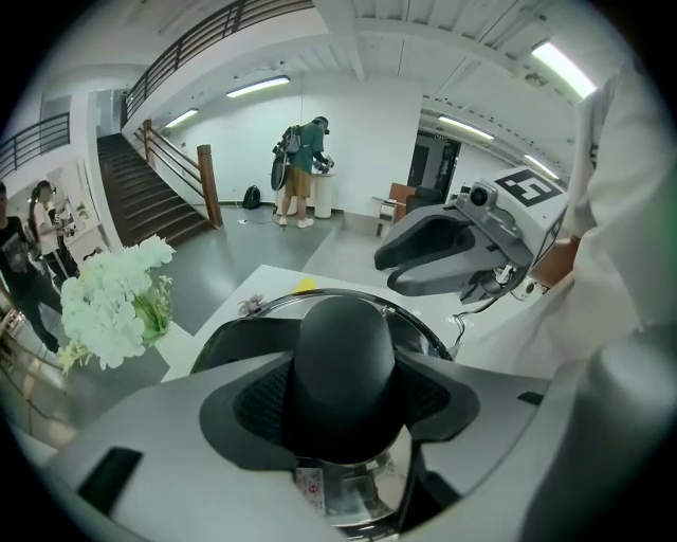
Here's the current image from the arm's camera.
Next: pixel (252,198) or pixel (279,368), which is closer to the camera? Reply in plain English.

From the camera's viewpoint, the closer of pixel (252,198) and pixel (279,368) is pixel (279,368).

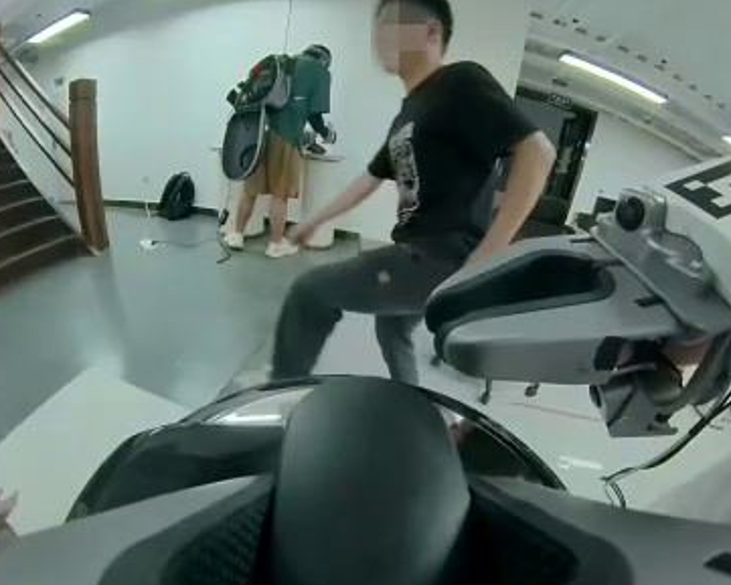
Next: pixel (197,243) or pixel (527,519), which is closer to the camera? Reply in plain English.

From the camera's viewpoint, the closer of pixel (197,243) and pixel (527,519) is pixel (527,519).

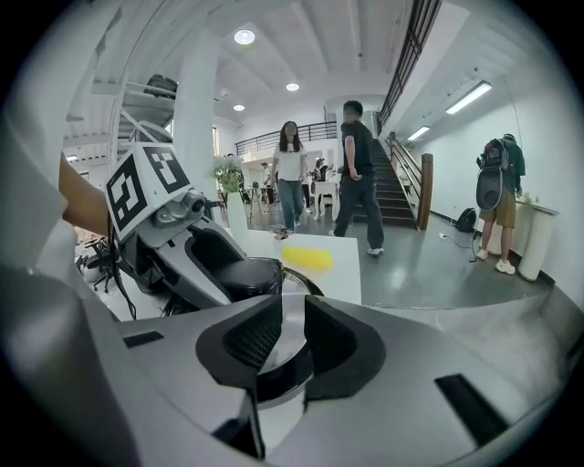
Next: pixel (271,99) or pixel (411,231), which is closer to the camera? Reply in plain English.

From the camera's viewpoint, the closer of pixel (271,99) and pixel (411,231) is pixel (411,231).

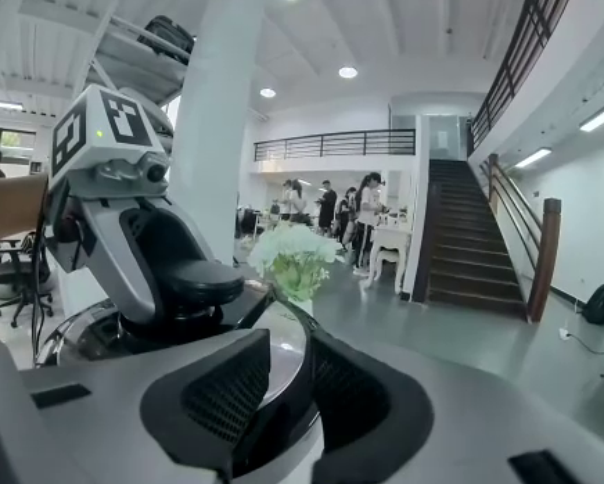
Next: pixel (363,101) or pixel (365,284), which is closer to the camera? Reply in plain English.

From the camera's viewpoint, the closer of pixel (363,101) and pixel (365,284) is pixel (365,284).

